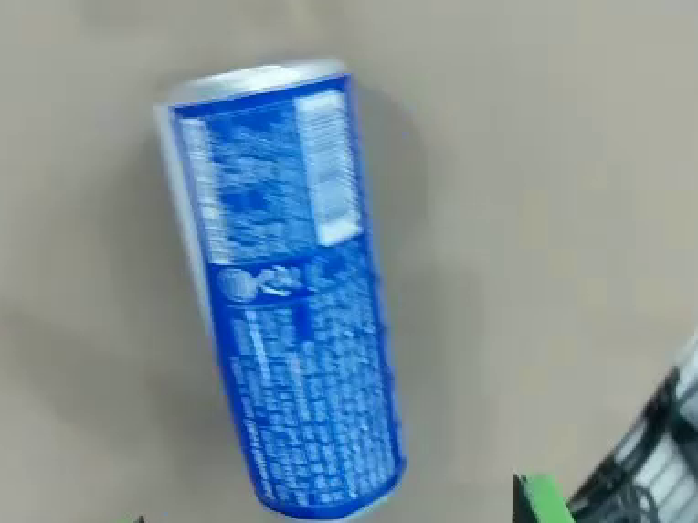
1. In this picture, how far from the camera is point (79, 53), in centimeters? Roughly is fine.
That's 19 centimeters.
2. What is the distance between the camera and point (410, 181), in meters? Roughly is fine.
Around 0.22 meters.
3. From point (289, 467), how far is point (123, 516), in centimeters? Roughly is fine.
About 10 centimeters, straight-line.
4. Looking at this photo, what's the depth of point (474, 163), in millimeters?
I'd estimate 222 millimeters.
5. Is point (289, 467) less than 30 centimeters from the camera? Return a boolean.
True
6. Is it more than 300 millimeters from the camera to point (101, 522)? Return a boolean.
False
